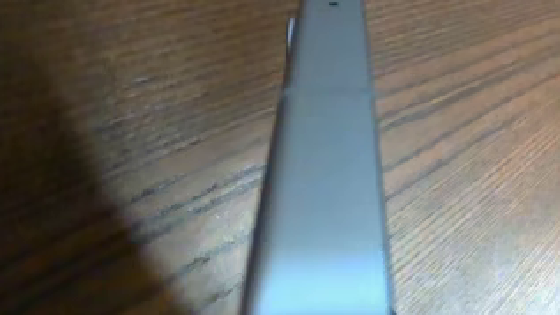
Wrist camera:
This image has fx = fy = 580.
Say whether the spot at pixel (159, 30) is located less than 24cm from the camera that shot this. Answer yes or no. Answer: Yes.
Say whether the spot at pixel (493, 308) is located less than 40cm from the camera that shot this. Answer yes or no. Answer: Yes.
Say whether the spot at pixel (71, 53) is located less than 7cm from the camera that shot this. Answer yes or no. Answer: No.
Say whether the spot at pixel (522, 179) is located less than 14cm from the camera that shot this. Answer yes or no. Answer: No.
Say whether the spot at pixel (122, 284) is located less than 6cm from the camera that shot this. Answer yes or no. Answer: No.
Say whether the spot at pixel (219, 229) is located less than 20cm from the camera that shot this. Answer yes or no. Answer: Yes.
